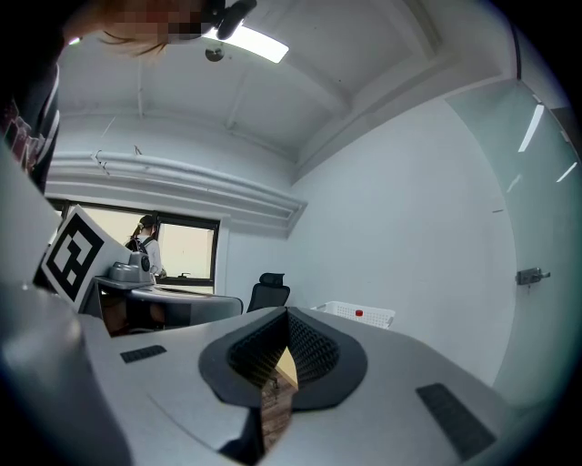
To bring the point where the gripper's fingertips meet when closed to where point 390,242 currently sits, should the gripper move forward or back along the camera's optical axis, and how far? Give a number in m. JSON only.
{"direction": "forward", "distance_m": 0.867}

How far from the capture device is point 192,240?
1.69 metres

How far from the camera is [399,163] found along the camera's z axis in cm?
91.9

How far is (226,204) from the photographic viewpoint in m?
1.78

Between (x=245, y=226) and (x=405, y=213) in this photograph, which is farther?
(x=245, y=226)

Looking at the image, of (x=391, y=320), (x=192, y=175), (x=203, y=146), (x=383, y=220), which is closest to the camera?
(x=391, y=320)

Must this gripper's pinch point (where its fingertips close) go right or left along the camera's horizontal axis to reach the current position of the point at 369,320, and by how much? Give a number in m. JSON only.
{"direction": "right", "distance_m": 0.421}

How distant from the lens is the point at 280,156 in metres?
2.30

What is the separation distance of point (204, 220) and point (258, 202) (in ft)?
2.72

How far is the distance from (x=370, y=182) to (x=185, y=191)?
210.5 cm

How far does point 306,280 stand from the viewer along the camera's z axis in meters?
1.72

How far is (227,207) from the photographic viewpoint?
177.1cm

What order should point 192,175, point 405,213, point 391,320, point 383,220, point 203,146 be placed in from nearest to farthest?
point 391,320, point 405,213, point 383,220, point 192,175, point 203,146

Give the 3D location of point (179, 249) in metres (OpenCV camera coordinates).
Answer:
(-1.481, 0.152, 1.580)

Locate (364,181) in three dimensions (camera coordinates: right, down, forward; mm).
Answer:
(745, -565, 1211)

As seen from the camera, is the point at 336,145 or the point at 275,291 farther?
the point at 336,145

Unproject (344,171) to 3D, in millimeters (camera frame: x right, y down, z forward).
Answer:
(630, -765, 1423)

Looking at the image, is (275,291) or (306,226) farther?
(306,226)

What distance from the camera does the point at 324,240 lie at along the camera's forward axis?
5.153 ft

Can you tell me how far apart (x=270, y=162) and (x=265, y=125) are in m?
0.63

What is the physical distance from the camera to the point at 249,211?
1.94 metres

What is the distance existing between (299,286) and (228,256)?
102.4 cm

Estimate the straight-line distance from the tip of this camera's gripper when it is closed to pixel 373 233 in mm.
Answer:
1257

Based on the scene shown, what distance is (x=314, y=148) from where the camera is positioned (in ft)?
6.78

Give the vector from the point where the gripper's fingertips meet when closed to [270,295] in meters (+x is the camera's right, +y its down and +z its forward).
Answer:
(-0.204, 0.596, 1.397)

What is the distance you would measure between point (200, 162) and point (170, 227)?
972 mm

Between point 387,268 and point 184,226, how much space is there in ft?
7.86
